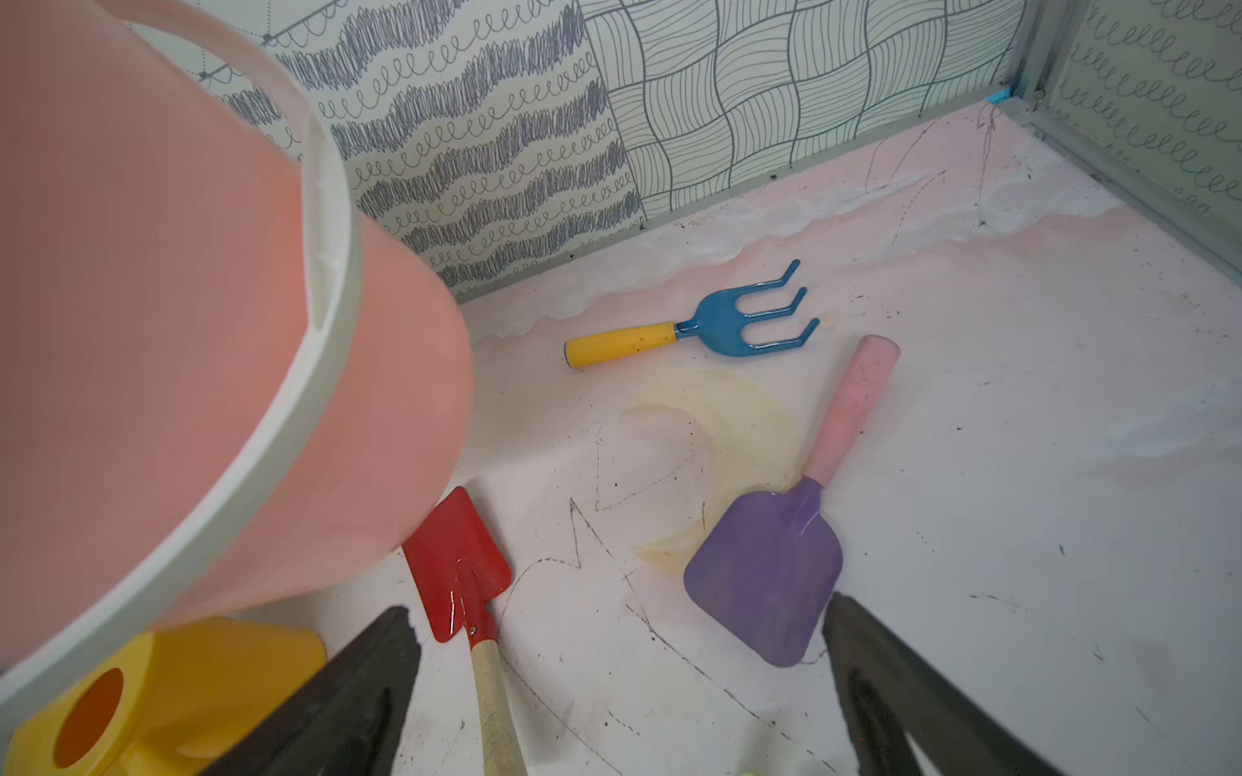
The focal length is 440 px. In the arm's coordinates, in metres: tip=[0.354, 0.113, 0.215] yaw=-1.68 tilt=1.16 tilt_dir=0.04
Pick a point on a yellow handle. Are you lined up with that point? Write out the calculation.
Yellow handle: pixel (618, 343)
Where the gripper would land, going straight down: (735, 701)
Error right in the image: about -0.058 m
Error up in the image: about 0.241 m
Image right, in the arm's axes = (cos(yaw), sin(yaw)) = (cos(-1.68), sin(-1.68)) = (-0.109, -0.994)
Image up, in the arm's axes = (-sin(yaw), cos(yaw)) = (0.994, -0.109)
Move = error right * image right + error up * image up = -0.058 * (-0.109, -0.994) + 0.241 * (0.994, -0.109) = (0.246, 0.031) m
Target = tip + move = (0.354, 0.113) + (0.246, 0.031) = (0.600, 0.144) m
Length of the move = sqrt(0.246^2 + 0.031^2) = 0.248 m
Lined up (within 0.02 m)? 0.248 >= 0.02, so no
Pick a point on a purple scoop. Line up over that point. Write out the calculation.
Purple scoop: pixel (765, 567)
Where the gripper would land, going straight down: (735, 701)
Error right in the image: about 0.029 m
Error up in the image: about 0.062 m
Image right, in the arm's axes = (cos(yaw), sin(yaw)) = (cos(-1.68), sin(-1.68)) = (-0.109, -0.994)
Image up, in the arm's axes = (-sin(yaw), cos(yaw)) = (0.994, -0.109)
Move = error right * image right + error up * image up = 0.029 * (-0.109, -0.994) + 0.062 * (0.994, -0.109) = (0.058, -0.036) m
Target = tip + move = (0.354, 0.113) + (0.058, -0.036) = (0.412, 0.077) m
Length of the move = sqrt(0.058^2 + (-0.036)^2) = 0.068 m
Already lined up (within 0.02 m)? 0.068 >= 0.02, so no
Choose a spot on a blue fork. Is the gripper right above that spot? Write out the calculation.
Blue fork: pixel (718, 324)
Where the gripper would land, going straight down: (735, 701)
Error right in the image: about 0.028 m (as if seen from straight overhead; perspective puts the point's pixel left of the landing spot)
Error up in the image: about 0.246 m
Image right, in the arm's axes = (cos(yaw), sin(yaw)) = (cos(-1.68), sin(-1.68)) = (-0.109, -0.994)
Image up, in the arm's axes = (-sin(yaw), cos(yaw)) = (0.994, -0.109)
Move = error right * image right + error up * image up = 0.028 * (-0.109, -0.994) + 0.246 * (0.994, -0.109) = (0.241, -0.055) m
Target = tip + move = (0.354, 0.113) + (0.241, -0.055) = (0.595, 0.058) m
Length of the move = sqrt(0.241^2 + (-0.055)^2) = 0.247 m
Lined up (within 0.02 m)? 0.247 >= 0.02, so no
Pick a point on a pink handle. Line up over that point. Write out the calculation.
Pink handle: pixel (873, 362)
Where the gripper would land, going straight down: (735, 701)
Error right in the image: about 0.121 m
Error up in the image: about 0.166 m
Image right, in the arm's axes = (cos(yaw), sin(yaw)) = (cos(-1.68), sin(-1.68)) = (-0.109, -0.994)
Image up, in the arm's axes = (-sin(yaw), cos(yaw)) = (0.994, -0.109)
Move = error right * image right + error up * image up = 0.121 * (-0.109, -0.994) + 0.166 * (0.994, -0.109) = (0.152, -0.138) m
Target = tip + move = (0.354, 0.113) + (0.152, -0.138) = (0.506, -0.025) m
Length of the move = sqrt(0.152^2 + (-0.138)^2) = 0.205 m
Already lined up (within 0.02 m)? 0.205 >= 0.02, so no
